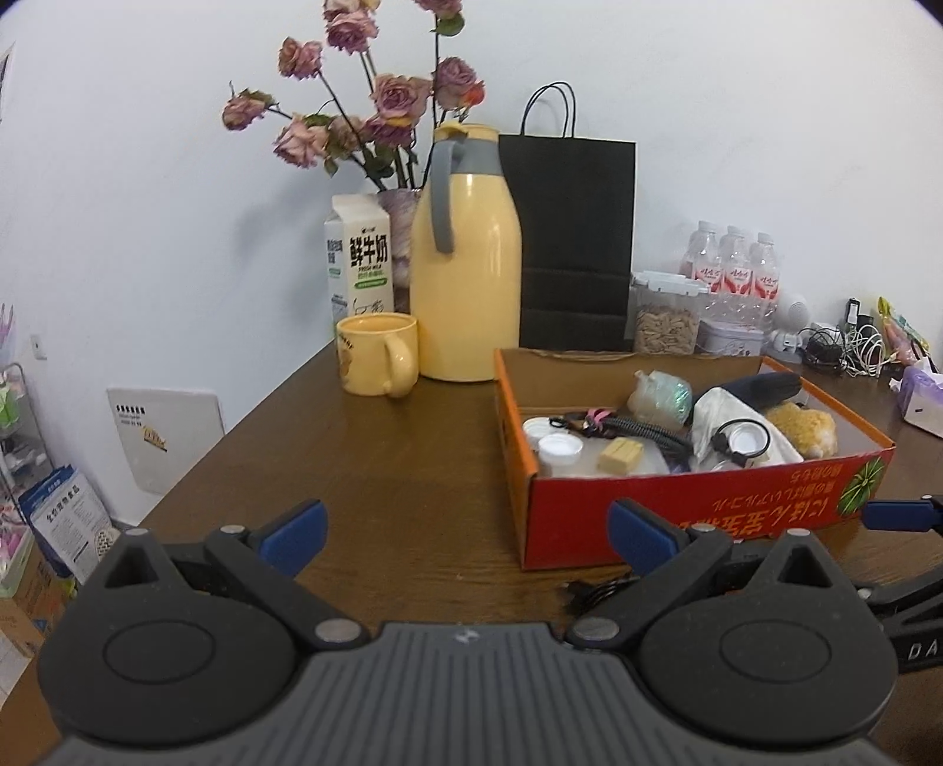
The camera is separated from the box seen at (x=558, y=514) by 0.23 m.
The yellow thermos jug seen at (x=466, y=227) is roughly 0.13 m across.
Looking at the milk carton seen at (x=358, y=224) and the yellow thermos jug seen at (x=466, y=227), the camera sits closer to the yellow thermos jug.
